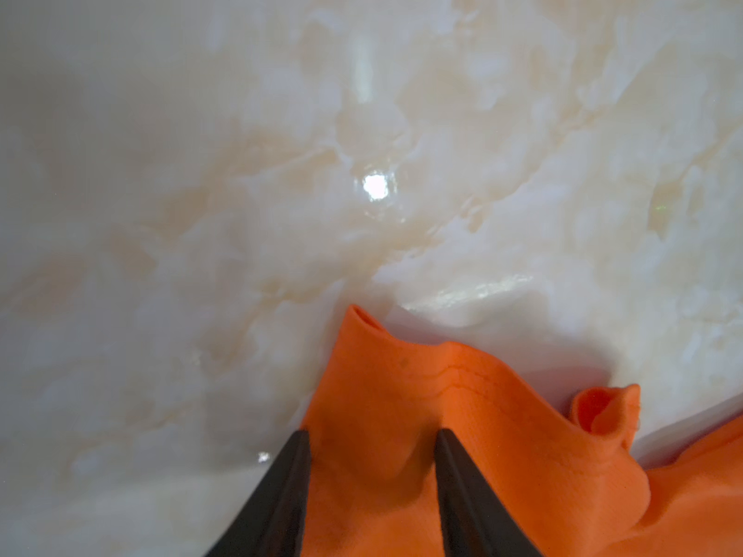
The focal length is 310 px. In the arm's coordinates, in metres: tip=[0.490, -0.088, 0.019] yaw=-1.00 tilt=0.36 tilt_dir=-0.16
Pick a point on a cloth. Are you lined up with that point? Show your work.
Cloth: pixel (736, 500)
Spot straight below the gripper: (375, 448)
Error right in the image: about 0.173 m
Error up in the image: about -0.060 m
Image right, in the arm's axes = (cos(yaw), sin(yaw)) = (cos(-1.00), sin(-1.00)) = (0.540, -0.841)
Image up, in the arm's axes = (-sin(yaw), cos(yaw)) = (0.841, 0.540)
Move = error right * image right + error up * image up = 0.173 * (0.540, -0.841) + (-0.060) * (0.841, 0.540) = (0.043, -0.178) m
Target = tip + move = (0.490, -0.088) + (0.043, -0.178) = (0.533, -0.266) m
Length of the move = sqrt(0.043^2 + (-0.178)^2) = 0.183 m
Lined up (within 0.02 m)? 0.183 >= 0.02, so no
